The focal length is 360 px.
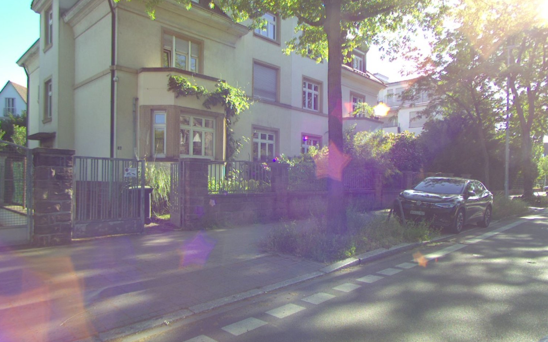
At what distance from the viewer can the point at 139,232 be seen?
26.7ft

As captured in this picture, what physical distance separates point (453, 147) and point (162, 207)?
23.6 metres

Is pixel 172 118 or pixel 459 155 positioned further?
pixel 459 155

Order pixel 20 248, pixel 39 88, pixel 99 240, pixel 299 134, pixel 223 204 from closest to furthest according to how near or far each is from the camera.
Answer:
pixel 20 248 < pixel 99 240 < pixel 223 204 < pixel 39 88 < pixel 299 134

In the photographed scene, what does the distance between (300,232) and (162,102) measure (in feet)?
25.1

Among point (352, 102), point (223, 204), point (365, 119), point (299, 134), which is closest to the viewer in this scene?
point (223, 204)

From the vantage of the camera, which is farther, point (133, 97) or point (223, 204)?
point (133, 97)

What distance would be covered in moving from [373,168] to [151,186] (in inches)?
400

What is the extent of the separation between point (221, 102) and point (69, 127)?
6960mm

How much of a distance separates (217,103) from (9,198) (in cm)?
803

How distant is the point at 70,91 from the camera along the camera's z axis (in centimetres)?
1536

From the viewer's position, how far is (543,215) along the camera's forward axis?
17.2 metres

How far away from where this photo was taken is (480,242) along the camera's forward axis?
9558 millimetres

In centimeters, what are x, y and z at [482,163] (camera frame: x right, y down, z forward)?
(1556, -53, 2912)

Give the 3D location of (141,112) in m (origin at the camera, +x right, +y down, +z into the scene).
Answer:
(-4.91, -2.07, 13.06)

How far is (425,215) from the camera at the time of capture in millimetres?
9528

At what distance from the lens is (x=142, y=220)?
1014 cm

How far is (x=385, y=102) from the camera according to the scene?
43.7 meters

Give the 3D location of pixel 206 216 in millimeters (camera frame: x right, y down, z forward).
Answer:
(-1771, 1148, 9417)

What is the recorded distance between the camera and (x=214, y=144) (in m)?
14.7

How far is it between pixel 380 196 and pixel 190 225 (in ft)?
33.8

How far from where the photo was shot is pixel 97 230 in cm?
743
